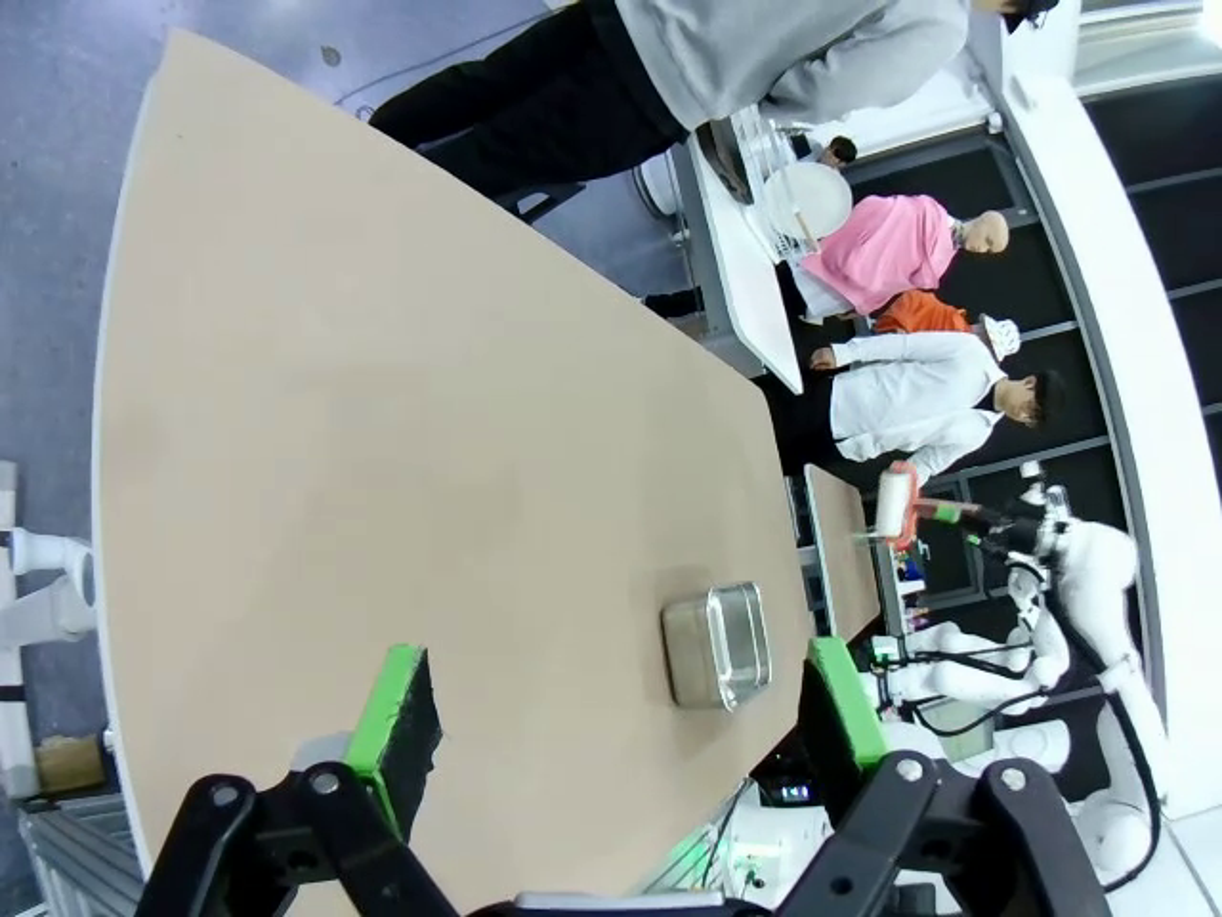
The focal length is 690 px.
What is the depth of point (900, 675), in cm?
204.4
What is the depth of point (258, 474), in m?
0.314
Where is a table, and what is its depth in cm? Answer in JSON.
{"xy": [384, 383], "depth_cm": 40.9}
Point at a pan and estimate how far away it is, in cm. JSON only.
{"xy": [720, 648], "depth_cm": 66.4}
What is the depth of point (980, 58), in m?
3.643
